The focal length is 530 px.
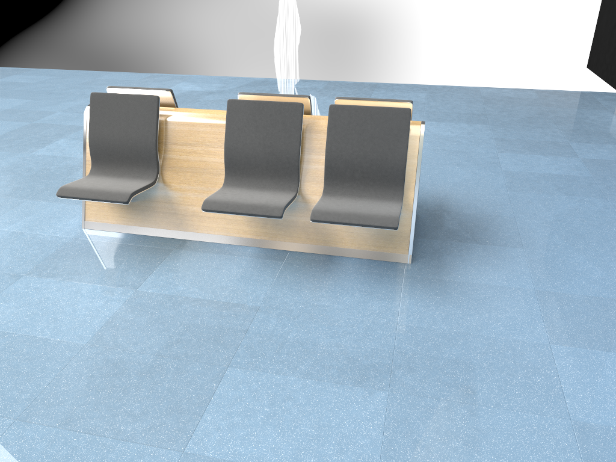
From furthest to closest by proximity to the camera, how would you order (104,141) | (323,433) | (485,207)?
(485,207) → (104,141) → (323,433)

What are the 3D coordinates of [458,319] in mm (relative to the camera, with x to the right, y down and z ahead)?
(782, 462, 2779)

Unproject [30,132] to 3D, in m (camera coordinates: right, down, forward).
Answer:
(-3.04, -1.08, 5.83)

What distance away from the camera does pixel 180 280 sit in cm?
313

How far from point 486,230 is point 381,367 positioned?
5.42ft

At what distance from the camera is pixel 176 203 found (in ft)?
11.7

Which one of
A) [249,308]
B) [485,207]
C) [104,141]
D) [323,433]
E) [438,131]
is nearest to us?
[323,433]

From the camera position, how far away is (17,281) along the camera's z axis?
3.13 meters

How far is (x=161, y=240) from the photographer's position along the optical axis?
358cm

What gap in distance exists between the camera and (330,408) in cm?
224

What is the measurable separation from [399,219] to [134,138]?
1.82 meters

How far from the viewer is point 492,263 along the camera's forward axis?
10.8 ft

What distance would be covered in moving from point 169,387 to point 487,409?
137 centimetres

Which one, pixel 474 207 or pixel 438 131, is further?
pixel 438 131

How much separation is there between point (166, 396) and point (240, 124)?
1745 millimetres

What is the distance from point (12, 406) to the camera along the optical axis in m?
2.25

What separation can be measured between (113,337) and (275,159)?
1410 mm

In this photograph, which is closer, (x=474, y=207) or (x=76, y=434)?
(x=76, y=434)

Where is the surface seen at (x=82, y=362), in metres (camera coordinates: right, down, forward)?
(-1.06, 0.62, 2.50)

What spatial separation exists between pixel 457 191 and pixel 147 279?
252 centimetres

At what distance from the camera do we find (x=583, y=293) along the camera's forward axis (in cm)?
299

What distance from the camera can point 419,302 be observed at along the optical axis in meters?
2.92

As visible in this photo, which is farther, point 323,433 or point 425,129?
point 425,129
